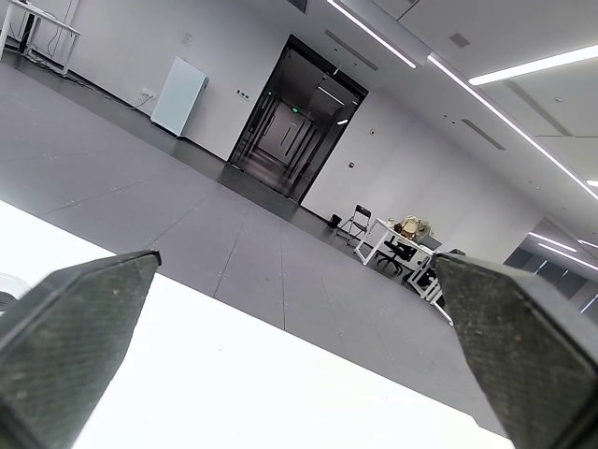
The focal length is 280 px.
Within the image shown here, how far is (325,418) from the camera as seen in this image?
0.33 metres

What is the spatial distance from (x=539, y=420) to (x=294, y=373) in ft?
1.13

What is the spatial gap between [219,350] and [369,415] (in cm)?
21.8

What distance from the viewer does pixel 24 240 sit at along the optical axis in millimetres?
313

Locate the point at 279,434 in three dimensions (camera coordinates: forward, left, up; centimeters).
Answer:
(28.0, 1.7, -19.1)

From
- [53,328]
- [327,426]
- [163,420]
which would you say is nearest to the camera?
[53,328]

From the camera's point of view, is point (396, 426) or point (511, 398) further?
point (396, 426)

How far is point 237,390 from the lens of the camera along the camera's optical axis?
0.974ft

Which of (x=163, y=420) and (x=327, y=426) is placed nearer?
(x=163, y=420)

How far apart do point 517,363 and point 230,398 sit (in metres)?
0.28

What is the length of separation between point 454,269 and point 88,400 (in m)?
0.10

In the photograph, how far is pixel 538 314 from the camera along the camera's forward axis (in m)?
0.06

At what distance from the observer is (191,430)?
0.781ft

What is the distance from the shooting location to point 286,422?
0.972 ft

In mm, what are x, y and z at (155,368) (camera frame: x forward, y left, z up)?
(270, 134, -120)

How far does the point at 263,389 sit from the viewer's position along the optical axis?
0.32 m

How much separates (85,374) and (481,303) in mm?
95

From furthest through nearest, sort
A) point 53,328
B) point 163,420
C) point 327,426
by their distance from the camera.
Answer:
point 327,426 > point 163,420 > point 53,328

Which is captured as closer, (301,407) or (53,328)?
(53,328)

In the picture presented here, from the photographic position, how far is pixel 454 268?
0.270ft

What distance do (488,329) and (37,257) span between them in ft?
1.31

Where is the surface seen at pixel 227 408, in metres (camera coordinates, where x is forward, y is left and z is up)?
(0.274, 0.067, -0.161)

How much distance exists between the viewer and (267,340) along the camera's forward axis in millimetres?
392
